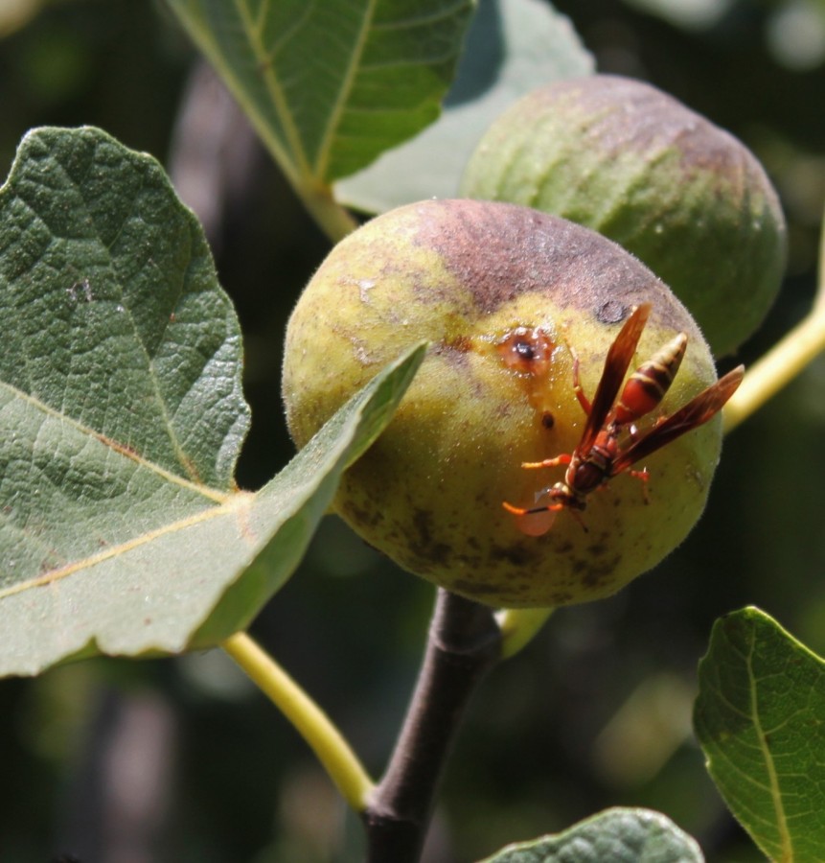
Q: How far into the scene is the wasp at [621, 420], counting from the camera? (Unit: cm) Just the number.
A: 18
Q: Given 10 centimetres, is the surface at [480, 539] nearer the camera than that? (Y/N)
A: N
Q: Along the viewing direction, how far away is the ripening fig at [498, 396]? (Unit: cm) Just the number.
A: 18
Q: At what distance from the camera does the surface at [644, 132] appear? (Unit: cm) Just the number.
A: 23
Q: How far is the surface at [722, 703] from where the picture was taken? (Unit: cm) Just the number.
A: 21
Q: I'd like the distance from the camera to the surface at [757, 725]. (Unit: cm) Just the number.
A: 20
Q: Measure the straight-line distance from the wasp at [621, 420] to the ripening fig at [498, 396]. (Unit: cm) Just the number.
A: 1
